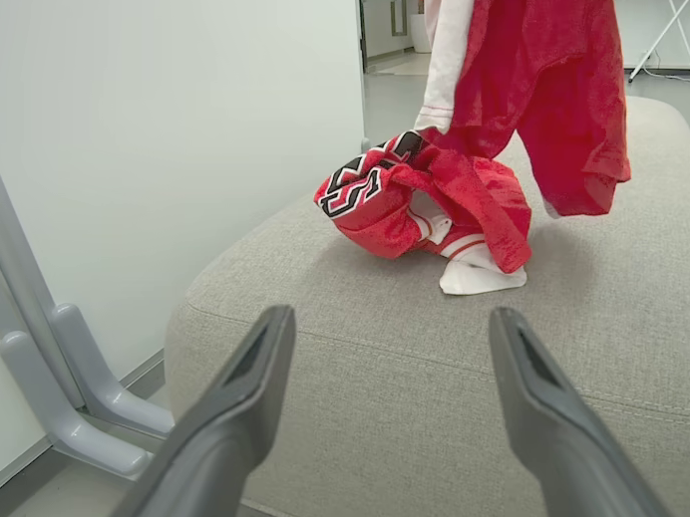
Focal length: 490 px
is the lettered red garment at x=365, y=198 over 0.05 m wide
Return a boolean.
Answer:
True
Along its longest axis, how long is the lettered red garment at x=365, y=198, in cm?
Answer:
Approximately 17.2 cm
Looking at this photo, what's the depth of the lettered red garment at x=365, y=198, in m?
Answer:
Approximately 0.389 m
